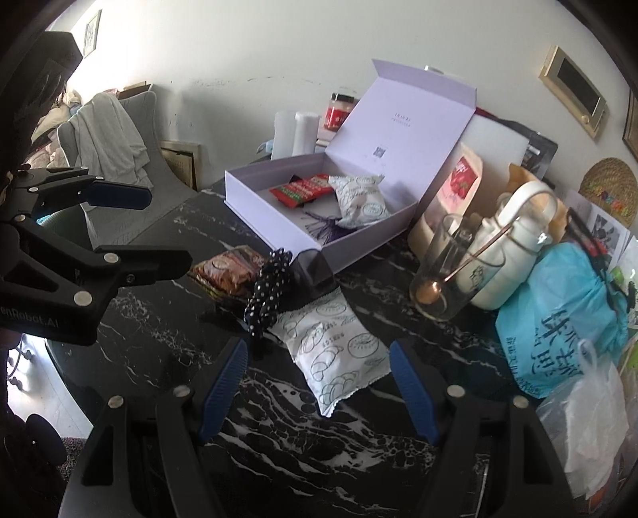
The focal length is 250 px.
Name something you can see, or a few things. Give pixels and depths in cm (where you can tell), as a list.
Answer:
- white kettle-like jar (514,247): 22.8 cm
- open lilac box (275,235): 30.6 cm
- black polka-dot scrunchie (267,291): 21.8 cm
- brown snack packet (229,273): 22.4 cm
- blue bag (566,319)
- spoon (430,293): 26.8 cm

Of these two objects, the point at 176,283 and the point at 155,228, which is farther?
the point at 155,228

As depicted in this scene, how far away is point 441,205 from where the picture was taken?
1.006 ft

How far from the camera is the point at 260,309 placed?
8.24 inches

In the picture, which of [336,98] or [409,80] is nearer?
[409,80]

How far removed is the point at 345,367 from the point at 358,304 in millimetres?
111

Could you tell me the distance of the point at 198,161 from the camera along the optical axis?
0.88 metres

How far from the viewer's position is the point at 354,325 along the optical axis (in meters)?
0.21

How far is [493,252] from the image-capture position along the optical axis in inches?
9.38

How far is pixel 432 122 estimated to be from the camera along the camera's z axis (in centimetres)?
34.6

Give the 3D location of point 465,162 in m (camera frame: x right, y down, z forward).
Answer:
(0.216, -0.166, 0.283)

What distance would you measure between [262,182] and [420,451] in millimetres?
455

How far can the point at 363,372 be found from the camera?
0.610 feet

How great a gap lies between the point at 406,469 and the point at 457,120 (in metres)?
0.51

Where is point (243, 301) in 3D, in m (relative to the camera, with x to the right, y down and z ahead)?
(-0.070, 0.025, 0.225)

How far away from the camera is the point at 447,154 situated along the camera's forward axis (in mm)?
338

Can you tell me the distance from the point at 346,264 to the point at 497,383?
0.26 meters

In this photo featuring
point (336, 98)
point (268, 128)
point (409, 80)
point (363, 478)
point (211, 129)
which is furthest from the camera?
point (211, 129)
